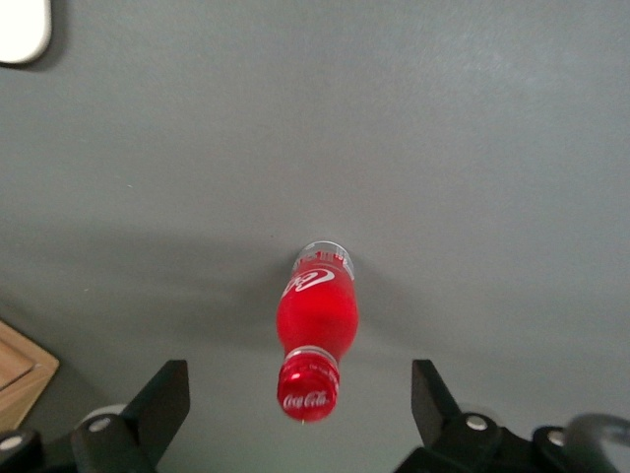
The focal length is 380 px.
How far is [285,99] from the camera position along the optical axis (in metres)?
0.314

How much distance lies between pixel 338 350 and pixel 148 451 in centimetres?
10.7

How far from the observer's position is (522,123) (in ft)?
1.022

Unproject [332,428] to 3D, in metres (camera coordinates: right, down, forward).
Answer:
(0.013, 0.193, 0.381)

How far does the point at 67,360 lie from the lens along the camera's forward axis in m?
0.375

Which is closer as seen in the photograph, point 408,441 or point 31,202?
point 31,202

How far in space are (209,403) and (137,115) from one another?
28.1cm

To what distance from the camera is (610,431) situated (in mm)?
370

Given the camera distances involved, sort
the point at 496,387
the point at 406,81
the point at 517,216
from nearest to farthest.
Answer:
the point at 406,81, the point at 517,216, the point at 496,387

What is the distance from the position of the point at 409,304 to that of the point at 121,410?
0.281 meters

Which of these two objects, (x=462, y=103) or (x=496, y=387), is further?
(x=496, y=387)

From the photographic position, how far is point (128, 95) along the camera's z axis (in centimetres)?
31.8

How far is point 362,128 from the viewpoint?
1.040 feet

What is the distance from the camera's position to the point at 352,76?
1.011ft

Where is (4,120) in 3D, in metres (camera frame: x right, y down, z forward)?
(-0.273, -0.101, 0.326)

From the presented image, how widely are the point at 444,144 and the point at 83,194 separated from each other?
320mm

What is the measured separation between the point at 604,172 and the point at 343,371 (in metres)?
0.291

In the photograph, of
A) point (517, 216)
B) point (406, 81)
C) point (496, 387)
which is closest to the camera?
point (406, 81)

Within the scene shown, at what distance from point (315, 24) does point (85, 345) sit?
365 millimetres

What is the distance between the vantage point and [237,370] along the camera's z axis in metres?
0.371

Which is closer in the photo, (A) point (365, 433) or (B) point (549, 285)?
(B) point (549, 285)

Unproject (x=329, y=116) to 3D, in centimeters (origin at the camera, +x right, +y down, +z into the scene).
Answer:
(0.8, -10.0, 31.6)

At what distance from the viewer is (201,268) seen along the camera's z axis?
0.349 meters
